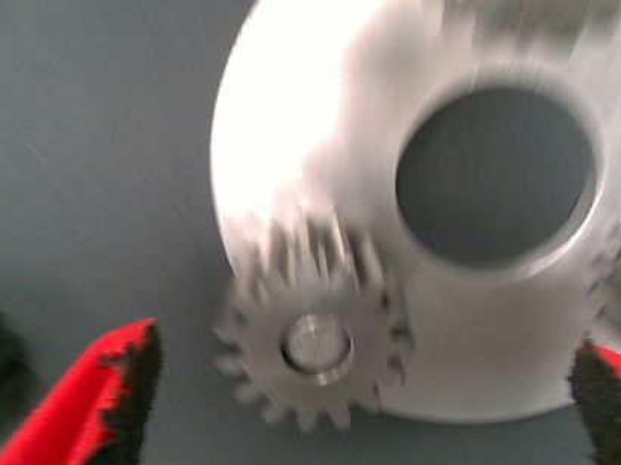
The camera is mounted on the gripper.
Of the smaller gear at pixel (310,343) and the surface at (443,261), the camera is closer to the smaller gear at pixel (310,343).
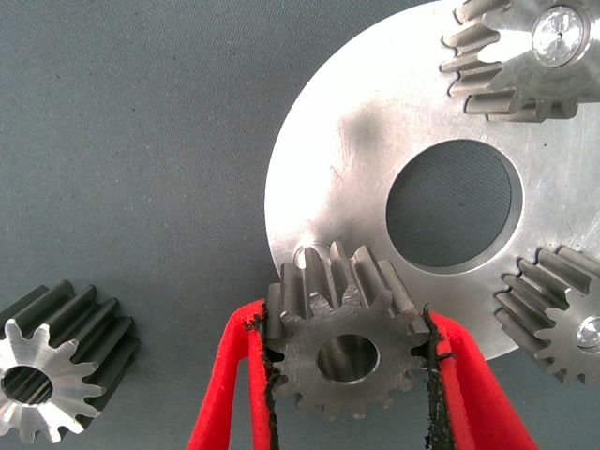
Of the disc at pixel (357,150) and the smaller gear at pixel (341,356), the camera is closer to the smaller gear.
